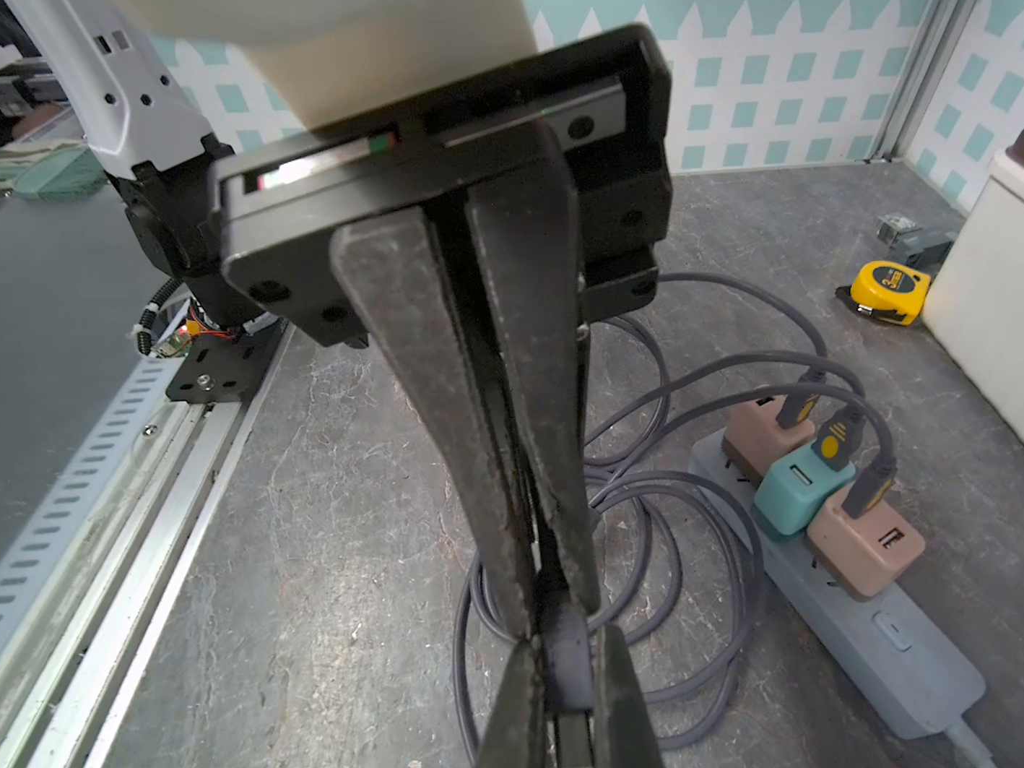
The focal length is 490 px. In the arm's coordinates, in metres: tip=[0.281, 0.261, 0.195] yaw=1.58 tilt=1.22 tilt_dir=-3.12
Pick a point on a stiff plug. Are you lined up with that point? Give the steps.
Stiff plug: pixel (565, 680)
Going straight down, the gripper lands at: (559, 679)
Error right in the image: about 0.001 m
Error up in the image: about -0.002 m
Image right, in the arm's axes = (cos(yaw), sin(yaw)) = (cos(1.58), sin(1.58)) = (-0.009, 1.000)
Image up, in the arm's axes = (-sin(yaw), cos(yaw)) = (-1.000, -0.009)
Move = error right * image right + error up * image up = 0.001 * (-0.009, 1.000) + (-0.002) * (-1.000, -0.009) = (0.002, 0.001) m
Target = tip + move = (0.281, 0.261) + (0.002, 0.001) = (0.283, 0.262) m
Distance to move = sqrt(0.002^2 + 0.001^2) = 0.002 m
Lined up (within 0.02 m)? 0.002 < 0.02, so yes
